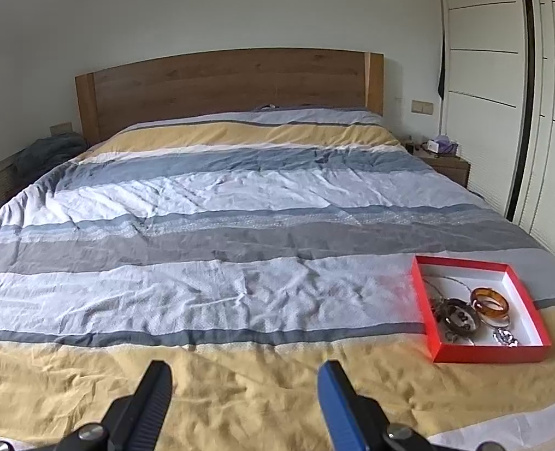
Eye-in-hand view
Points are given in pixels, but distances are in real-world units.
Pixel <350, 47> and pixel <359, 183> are 1.30 m apart.
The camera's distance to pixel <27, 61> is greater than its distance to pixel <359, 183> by 0.52 m.
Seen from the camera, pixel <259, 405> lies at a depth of 0.33 m.
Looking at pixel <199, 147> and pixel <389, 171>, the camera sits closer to pixel <389, 171>.
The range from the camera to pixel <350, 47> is 1.85 m.
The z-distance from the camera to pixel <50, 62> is 1.61 m.
